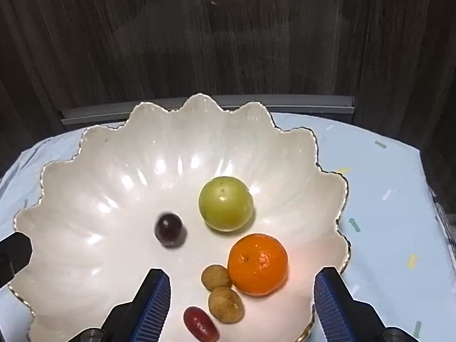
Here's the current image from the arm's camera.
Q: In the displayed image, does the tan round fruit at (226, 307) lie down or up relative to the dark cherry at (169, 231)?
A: down
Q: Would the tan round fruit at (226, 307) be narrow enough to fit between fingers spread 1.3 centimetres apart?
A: no
